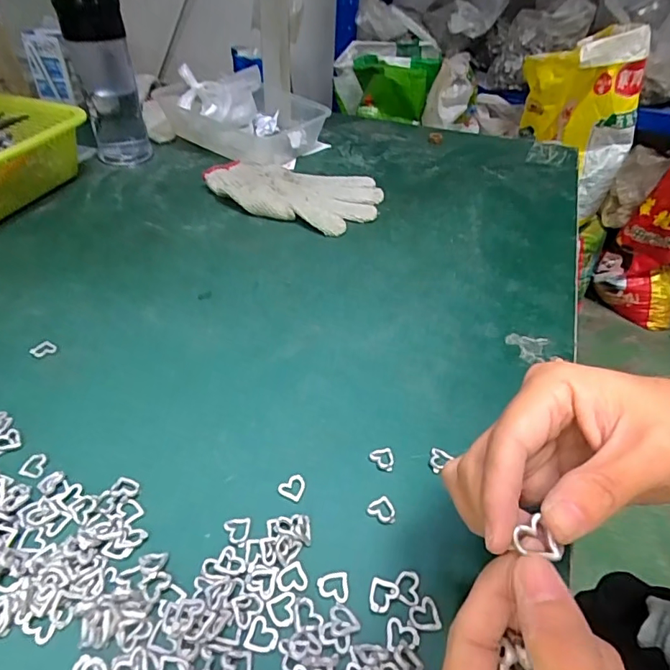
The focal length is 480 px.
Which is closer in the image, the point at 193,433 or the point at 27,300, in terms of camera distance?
the point at 193,433

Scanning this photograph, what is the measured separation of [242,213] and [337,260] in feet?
0.46

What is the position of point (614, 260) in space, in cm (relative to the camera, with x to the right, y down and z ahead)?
(92.4, -24.6, 157.5)

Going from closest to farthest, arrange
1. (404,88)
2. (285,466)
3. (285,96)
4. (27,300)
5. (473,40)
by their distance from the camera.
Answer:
(285,466) → (27,300) → (285,96) → (404,88) → (473,40)

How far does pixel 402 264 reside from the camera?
1.541 ft

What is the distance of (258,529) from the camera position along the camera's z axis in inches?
10.40

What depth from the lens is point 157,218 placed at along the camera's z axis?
521 millimetres

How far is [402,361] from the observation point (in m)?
0.37

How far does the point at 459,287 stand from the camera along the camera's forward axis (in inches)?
17.39

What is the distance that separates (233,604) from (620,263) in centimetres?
170.4

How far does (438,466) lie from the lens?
293 mm

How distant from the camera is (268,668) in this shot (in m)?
0.22

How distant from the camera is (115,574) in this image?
24.3 centimetres

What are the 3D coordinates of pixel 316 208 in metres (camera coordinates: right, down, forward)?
(-0.020, -0.139, 0.520)

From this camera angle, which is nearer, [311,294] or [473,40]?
[311,294]

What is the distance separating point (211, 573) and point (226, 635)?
0.03m

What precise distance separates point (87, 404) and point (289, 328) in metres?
0.16

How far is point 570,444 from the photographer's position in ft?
0.67

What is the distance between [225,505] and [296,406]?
84 millimetres

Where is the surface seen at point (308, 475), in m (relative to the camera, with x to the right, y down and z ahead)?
(-0.016, 0.086, 0.290)

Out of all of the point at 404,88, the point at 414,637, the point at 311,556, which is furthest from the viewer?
the point at 404,88

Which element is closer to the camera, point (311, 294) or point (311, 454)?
point (311, 454)

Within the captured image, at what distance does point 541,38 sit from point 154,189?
155.1 centimetres
